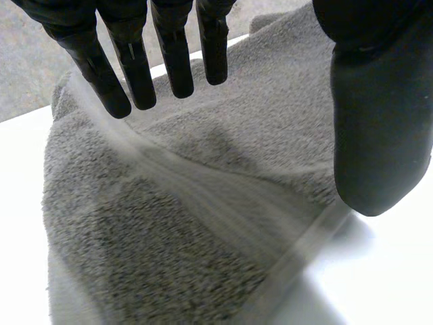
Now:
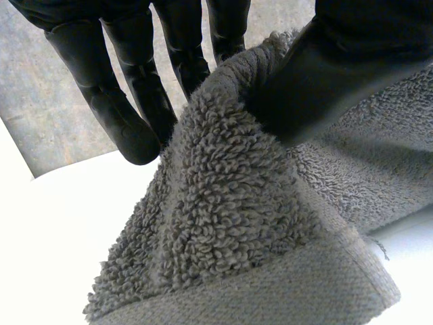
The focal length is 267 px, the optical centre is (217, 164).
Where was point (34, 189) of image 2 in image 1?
out of view
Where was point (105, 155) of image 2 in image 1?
[14, 118]
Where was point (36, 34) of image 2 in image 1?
out of view
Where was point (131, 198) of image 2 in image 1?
[36, 152]
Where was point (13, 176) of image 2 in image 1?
out of view
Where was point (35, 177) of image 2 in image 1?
out of view
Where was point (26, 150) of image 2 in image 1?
out of view
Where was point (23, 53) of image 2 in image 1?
out of view
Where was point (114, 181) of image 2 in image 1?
[20, 140]
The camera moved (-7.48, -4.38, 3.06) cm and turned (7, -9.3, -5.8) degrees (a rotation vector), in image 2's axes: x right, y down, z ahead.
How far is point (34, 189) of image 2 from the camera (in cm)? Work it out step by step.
Same point in image 1: out of view, so can't triangulate
Depth: about 53.8 cm
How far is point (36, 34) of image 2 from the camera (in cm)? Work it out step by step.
Same point in image 1: out of view, so can't triangulate
Depth: about 54.3 cm
